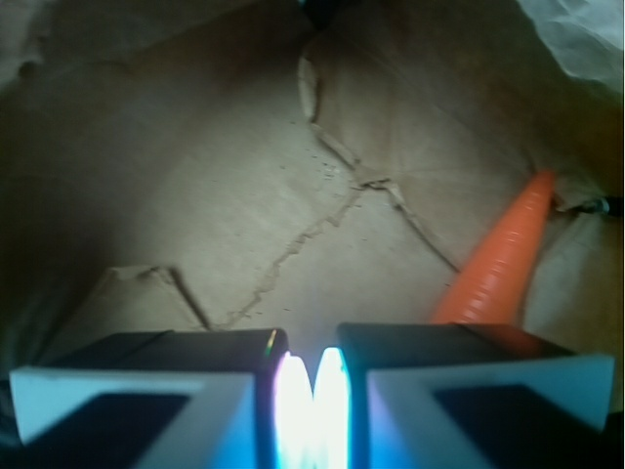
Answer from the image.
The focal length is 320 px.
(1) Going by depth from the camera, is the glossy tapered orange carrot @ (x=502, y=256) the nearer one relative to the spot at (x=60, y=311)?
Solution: yes
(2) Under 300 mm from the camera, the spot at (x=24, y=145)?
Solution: yes
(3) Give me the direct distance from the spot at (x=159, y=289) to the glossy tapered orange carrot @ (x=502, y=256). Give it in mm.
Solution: roughly 151 mm
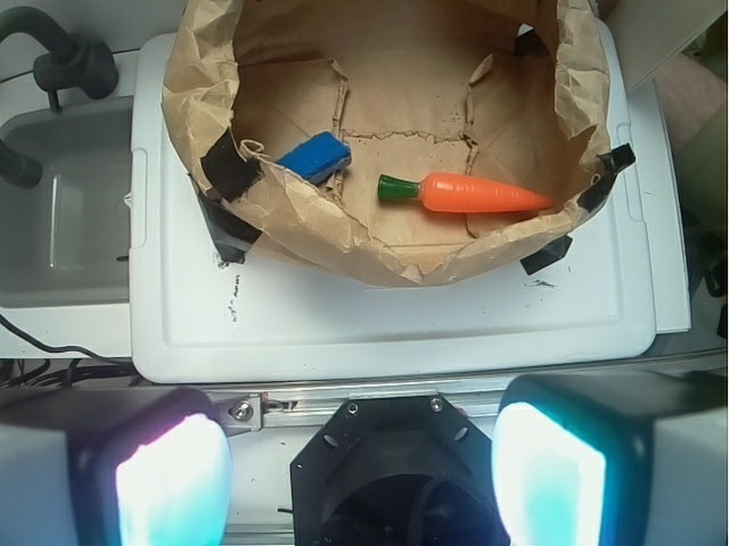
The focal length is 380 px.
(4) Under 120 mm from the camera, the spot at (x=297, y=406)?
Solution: no
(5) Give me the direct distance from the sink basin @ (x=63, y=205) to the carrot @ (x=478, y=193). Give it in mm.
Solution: roughly 355 mm
